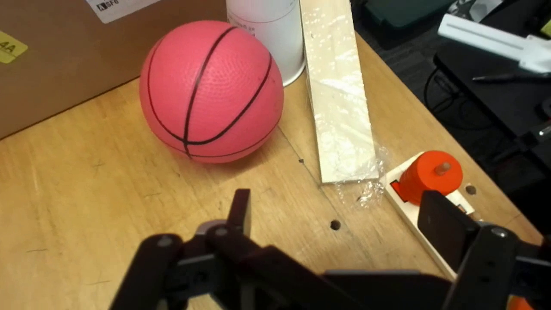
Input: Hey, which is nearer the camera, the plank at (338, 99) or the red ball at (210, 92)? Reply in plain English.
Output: Between the plank at (338, 99) and the red ball at (210, 92), the one that comes first in depth is the red ball.
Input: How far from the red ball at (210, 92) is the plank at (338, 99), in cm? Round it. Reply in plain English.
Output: distance from the plank at (338, 99) to the red ball at (210, 92) is roughly 14 cm
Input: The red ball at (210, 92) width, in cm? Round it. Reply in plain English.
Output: Side to side, the width of the red ball at (210, 92) is about 11 cm.
